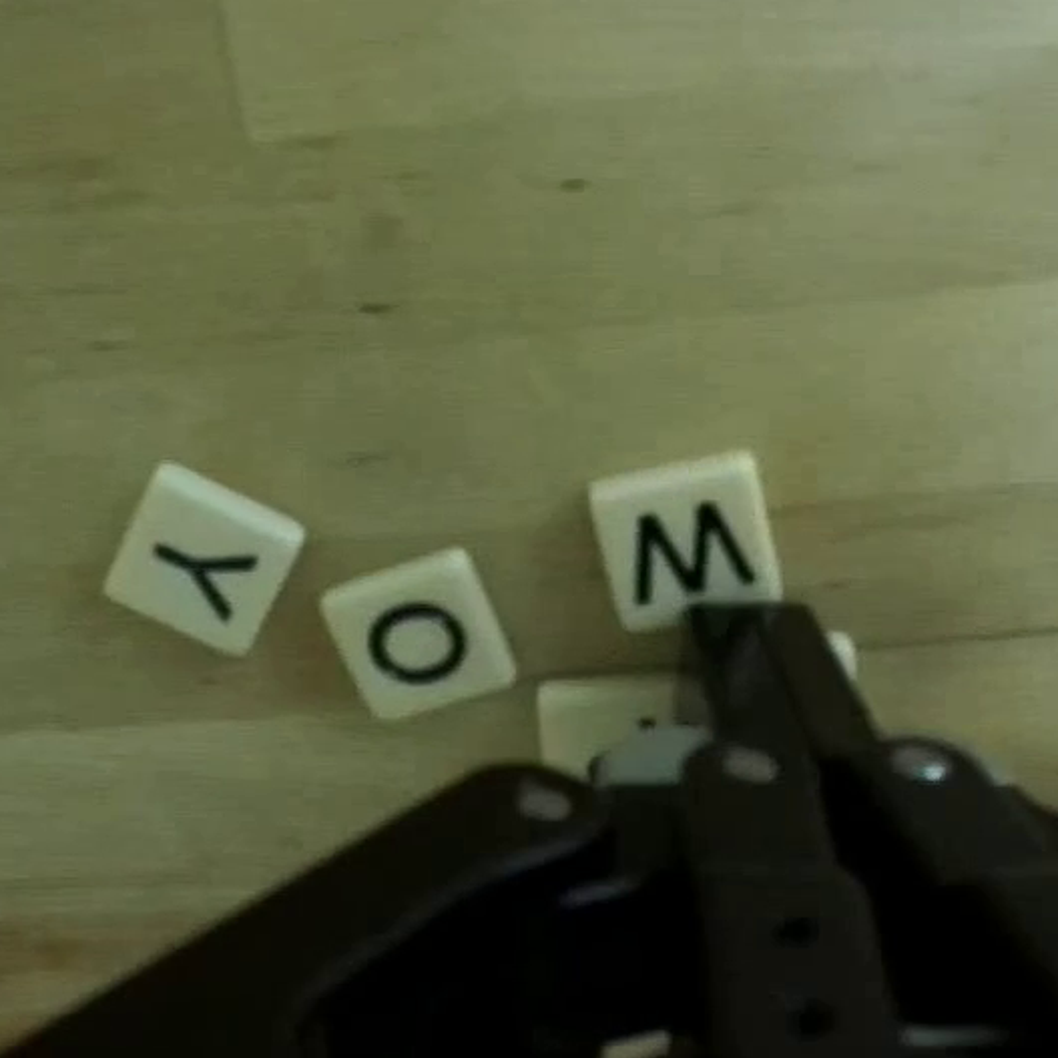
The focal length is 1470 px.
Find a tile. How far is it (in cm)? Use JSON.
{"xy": [209, 551], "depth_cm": 17.0}
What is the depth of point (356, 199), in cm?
15.5
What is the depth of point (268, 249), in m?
0.158
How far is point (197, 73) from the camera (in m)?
0.150
